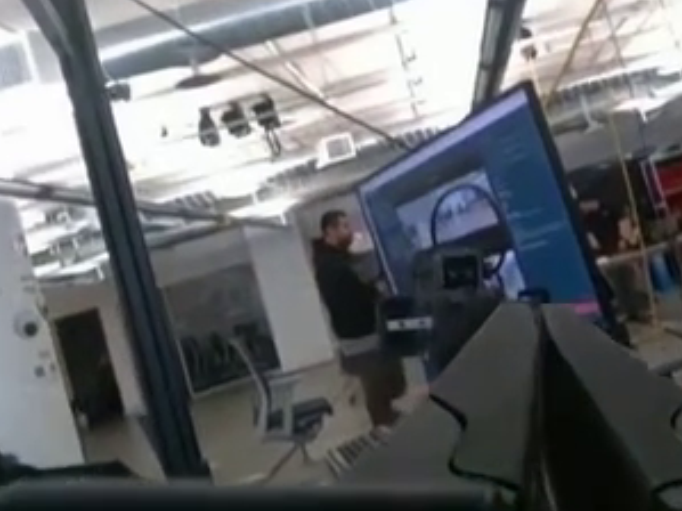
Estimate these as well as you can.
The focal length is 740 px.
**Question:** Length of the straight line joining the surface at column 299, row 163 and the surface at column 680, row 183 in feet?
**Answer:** 8.8 ft

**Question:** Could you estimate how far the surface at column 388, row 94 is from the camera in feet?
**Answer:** 16.1 ft

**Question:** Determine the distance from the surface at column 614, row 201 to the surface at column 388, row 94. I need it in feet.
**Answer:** 5.8 ft

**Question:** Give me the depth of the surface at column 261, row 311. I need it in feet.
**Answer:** 16.3 ft

